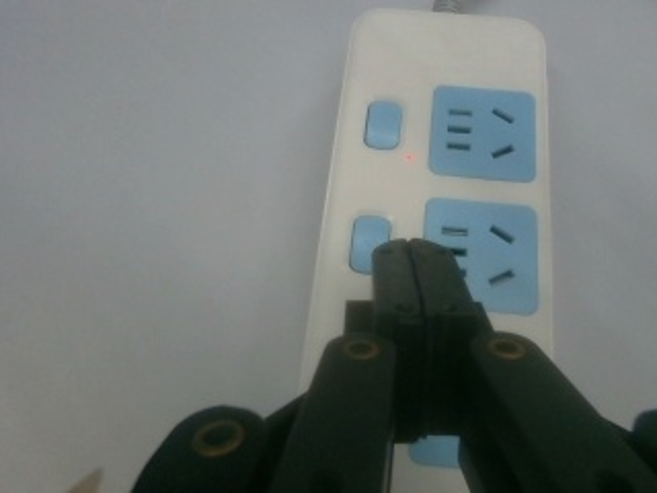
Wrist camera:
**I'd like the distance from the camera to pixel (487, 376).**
6.4cm.

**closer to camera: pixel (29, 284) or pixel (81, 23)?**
Pixel (29, 284).

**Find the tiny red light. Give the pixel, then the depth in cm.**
(409, 157), 14.4cm

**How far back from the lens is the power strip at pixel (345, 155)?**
14.7cm.

